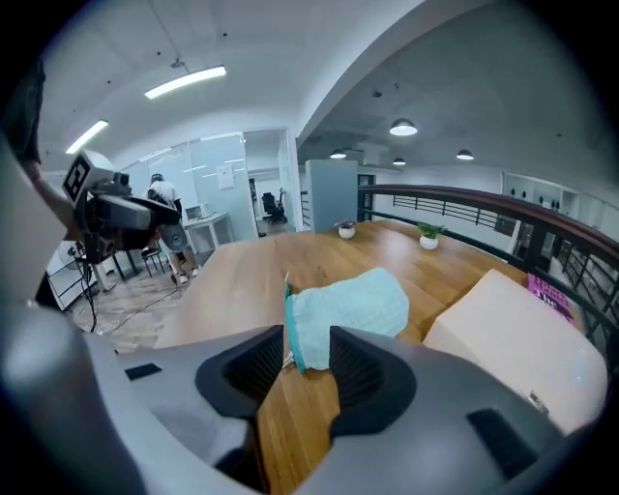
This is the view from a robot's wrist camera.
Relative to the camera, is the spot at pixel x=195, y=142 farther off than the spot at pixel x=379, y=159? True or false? false
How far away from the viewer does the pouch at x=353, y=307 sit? 0.20 m
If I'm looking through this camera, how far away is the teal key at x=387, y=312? I don't see the teal key anywhere in the frame.
